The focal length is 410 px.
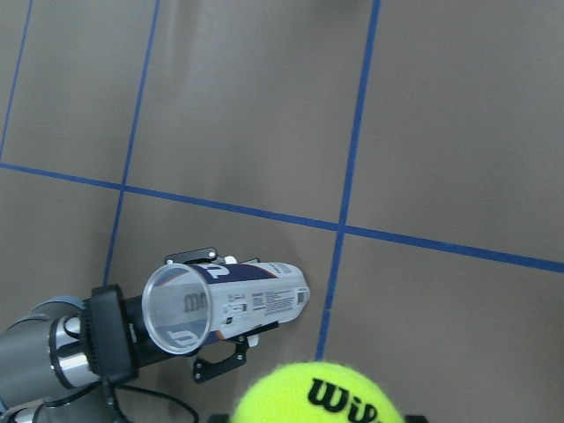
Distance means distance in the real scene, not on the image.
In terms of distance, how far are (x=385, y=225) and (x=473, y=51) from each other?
0.721 feet

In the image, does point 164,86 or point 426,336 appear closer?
point 426,336

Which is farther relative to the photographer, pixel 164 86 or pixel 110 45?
pixel 110 45

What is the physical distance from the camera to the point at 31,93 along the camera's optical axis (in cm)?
85.2

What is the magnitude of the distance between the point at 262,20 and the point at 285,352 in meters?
0.469

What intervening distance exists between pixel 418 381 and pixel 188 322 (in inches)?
10.27

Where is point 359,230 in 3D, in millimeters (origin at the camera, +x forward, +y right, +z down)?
(498, 95, 25)

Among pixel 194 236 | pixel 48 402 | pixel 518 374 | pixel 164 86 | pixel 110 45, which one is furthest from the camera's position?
pixel 110 45

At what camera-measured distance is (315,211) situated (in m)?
0.527

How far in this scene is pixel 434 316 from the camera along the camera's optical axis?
0.449 m

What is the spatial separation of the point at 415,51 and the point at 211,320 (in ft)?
1.274

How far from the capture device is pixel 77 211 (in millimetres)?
746

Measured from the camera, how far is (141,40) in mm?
713

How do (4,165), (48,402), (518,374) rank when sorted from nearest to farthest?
(518,374)
(48,402)
(4,165)

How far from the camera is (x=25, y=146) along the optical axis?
2.760ft

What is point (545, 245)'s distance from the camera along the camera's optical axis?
0.409m

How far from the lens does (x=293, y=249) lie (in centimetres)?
53.6

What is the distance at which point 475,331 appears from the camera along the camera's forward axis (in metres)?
0.429

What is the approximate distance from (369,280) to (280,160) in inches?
7.86

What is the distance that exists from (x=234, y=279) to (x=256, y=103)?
303mm

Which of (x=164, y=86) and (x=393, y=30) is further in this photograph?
(x=164, y=86)

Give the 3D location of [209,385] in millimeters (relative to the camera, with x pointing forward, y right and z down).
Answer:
(575, -103, 248)

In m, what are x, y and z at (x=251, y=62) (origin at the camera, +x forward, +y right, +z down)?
(0.599, -0.045, -0.218)
